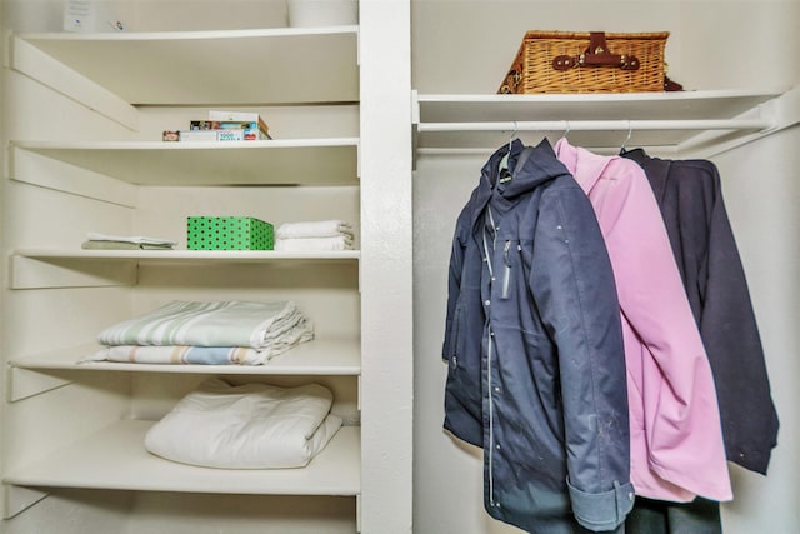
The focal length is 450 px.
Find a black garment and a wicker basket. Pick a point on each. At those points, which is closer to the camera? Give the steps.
Black garment: at (718, 302), depth ~ 91.2 cm
Wicker basket: at (588, 63), depth ~ 103.8 cm
Compare the depths: 91.2 < 103.8
Answer: black garment
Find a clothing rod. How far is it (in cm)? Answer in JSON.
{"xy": [608, 124], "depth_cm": 99.0}
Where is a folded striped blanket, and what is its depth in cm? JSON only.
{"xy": [213, 325], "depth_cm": 103.5}
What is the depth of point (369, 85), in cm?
95.9
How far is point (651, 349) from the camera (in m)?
0.85
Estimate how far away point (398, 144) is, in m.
0.96
